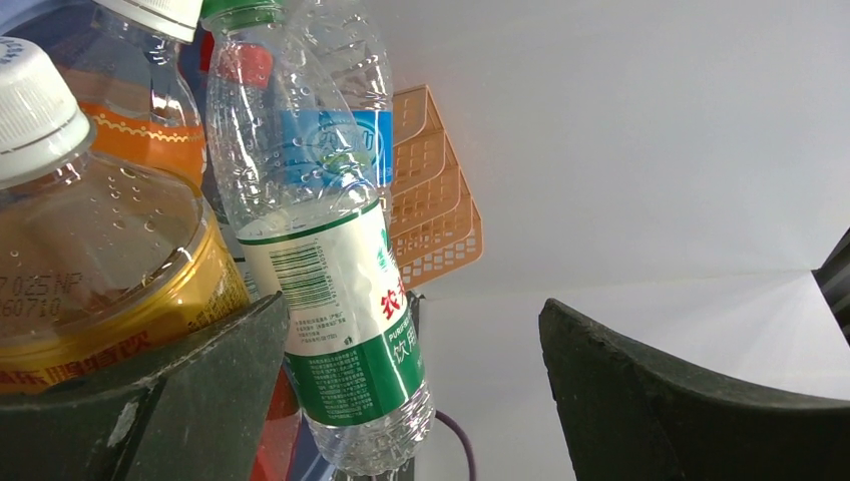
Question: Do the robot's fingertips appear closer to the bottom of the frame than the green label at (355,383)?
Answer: No

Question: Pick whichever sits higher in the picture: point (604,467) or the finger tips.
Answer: The finger tips

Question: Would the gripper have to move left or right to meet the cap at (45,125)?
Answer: Left

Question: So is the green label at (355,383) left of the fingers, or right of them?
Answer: Left

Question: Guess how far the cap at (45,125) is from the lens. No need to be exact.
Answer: 3 inches

